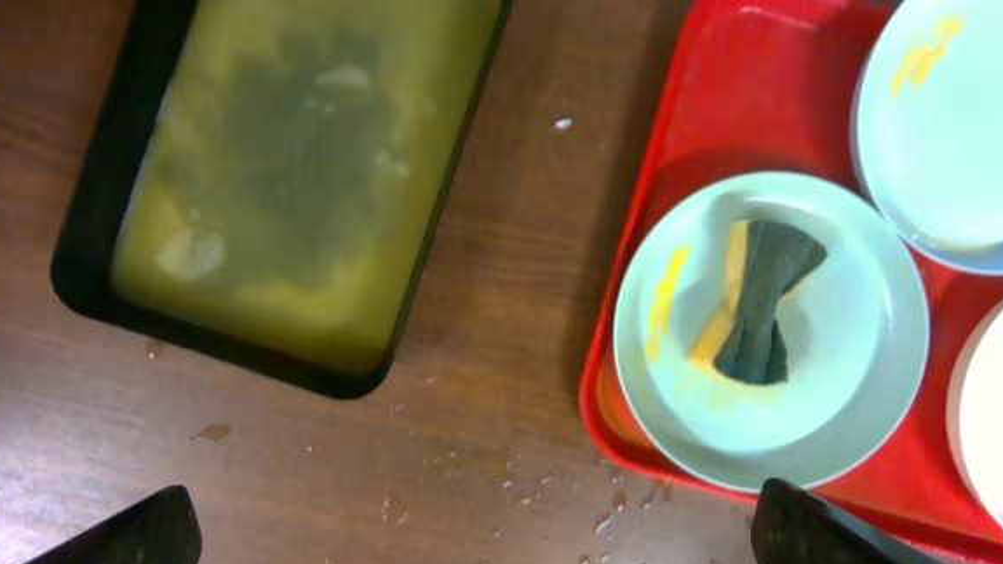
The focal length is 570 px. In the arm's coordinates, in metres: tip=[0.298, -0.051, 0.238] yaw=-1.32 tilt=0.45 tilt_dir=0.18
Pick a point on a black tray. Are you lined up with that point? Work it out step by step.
Black tray: at (272, 364)
Going straight down, the gripper lands at: (463, 369)
Error right in the picture ≈ -0.110 m
Error up in the picture ≈ 0.003 m
Picture right, in the arm's axes = (cos(yaw), sin(yaw)) = (cos(-1.32), sin(-1.32)) = (0.248, -0.969)
Picture up, in the arm's axes = (-sin(yaw), cos(yaw)) = (0.969, 0.248)
Move = error right · picture right + error up · picture up = -0.110 · (0.248, -0.969) + 0.003 · (0.969, 0.248) = (-0.024, 0.107) m
Goal = tip + move = (0.298, -0.051) + (-0.024, 0.107) = (0.274, 0.056) m
Distance to move = √((-0.024)² + 0.107²) = 0.110 m
Lined up (within 0.02 m)? 0.110 ≥ 0.02, so no
